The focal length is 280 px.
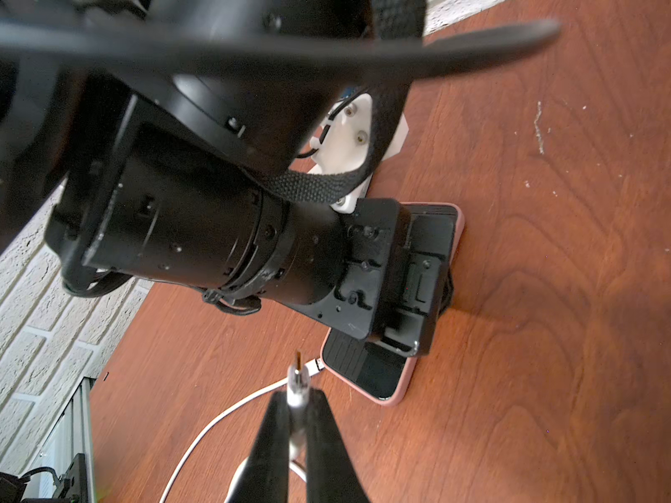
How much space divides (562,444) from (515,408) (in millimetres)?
21

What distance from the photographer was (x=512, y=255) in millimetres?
206

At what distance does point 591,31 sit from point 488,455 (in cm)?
31.0

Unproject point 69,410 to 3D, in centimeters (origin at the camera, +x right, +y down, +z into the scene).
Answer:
(-56.3, 31.5, 53.3)

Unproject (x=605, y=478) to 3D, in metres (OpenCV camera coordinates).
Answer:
(0.116, 0.092, 0.141)

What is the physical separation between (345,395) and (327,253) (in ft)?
0.426

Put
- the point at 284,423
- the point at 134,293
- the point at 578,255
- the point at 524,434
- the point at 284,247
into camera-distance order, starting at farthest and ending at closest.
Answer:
1. the point at 134,293
2. the point at 578,255
3. the point at 524,434
4. the point at 284,247
5. the point at 284,423

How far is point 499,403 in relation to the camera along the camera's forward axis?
17.2 centimetres

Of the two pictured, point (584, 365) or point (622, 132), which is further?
point (622, 132)

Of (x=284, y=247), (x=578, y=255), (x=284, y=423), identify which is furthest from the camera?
(x=578, y=255)

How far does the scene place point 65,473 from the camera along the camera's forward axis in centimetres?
39.8

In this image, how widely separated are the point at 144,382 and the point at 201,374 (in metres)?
0.160

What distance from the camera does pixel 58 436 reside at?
507 millimetres

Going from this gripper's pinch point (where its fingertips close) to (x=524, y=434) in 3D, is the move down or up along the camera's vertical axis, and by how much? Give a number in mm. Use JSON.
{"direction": "down", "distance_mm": 39}

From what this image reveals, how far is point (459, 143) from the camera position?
27.8cm

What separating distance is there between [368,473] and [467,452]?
0.063 meters

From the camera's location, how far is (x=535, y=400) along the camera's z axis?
6.50 inches

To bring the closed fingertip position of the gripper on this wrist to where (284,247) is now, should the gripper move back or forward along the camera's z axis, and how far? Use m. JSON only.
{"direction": "forward", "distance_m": 0.032}

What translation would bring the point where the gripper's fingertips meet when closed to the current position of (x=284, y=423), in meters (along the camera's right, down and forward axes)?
(-0.002, -0.005, -0.019)

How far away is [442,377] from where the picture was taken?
19.3 cm

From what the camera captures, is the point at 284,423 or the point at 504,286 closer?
the point at 284,423

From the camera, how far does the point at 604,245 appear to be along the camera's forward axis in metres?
0.182

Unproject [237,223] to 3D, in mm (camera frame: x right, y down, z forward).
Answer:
(-39, -10, 107)

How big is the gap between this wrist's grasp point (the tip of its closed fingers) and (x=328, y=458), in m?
0.031

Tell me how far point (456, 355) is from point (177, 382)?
350mm

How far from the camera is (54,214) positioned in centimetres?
8.2

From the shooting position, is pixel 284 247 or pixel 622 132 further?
pixel 622 132
